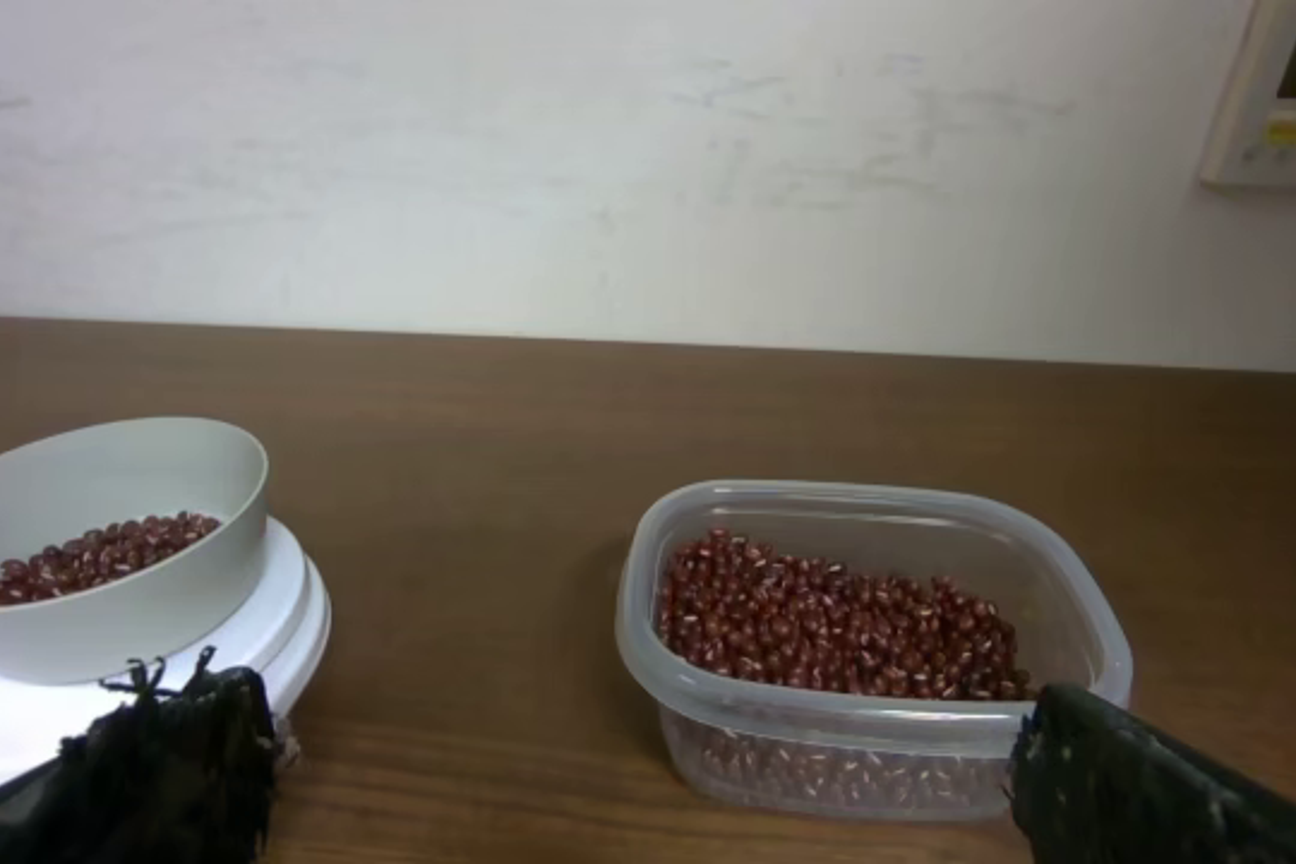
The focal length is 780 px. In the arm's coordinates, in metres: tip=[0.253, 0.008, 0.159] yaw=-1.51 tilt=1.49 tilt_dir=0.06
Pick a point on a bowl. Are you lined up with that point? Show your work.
Bowl: pixel (99, 476)
Going straight down, the gripper lands: below the image
Gap right in the image ≈ -0.236 m
Gap up in the image ≈ 0.209 m
Image right, in the arm's axes = (cos(yaw), sin(yaw)) = (cos(-1.51), sin(-1.51)) = (0.061, -0.998)
Image up, in the arm's axes = (-sin(yaw), cos(yaw)) = (0.998, 0.061)
Move = gap right × image right + gap up × image up = -0.236 × (0.061, -0.998) + 0.209 × (0.998, 0.061) = (0.194, 0.248) m
Goal = tip + move = (0.253, 0.008) + (0.194, 0.248) = (0.447, 0.256) m
Length of the move = √(0.194² + 0.248²) = 0.315 m
Lined up (within 0.02 m)? 0.315 ≥ 0.02, so no
